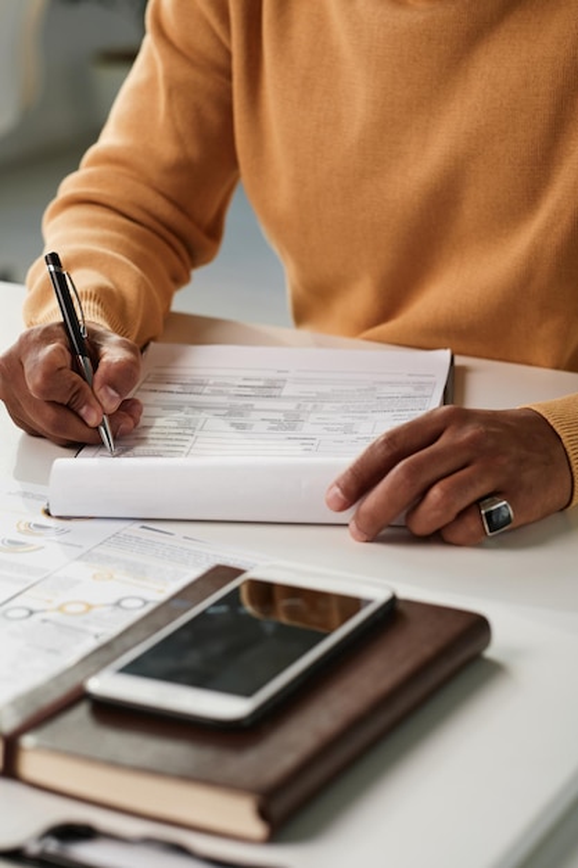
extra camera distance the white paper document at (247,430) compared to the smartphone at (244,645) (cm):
30
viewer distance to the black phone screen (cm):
92
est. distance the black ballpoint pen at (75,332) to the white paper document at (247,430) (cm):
12
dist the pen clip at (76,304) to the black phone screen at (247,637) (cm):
50
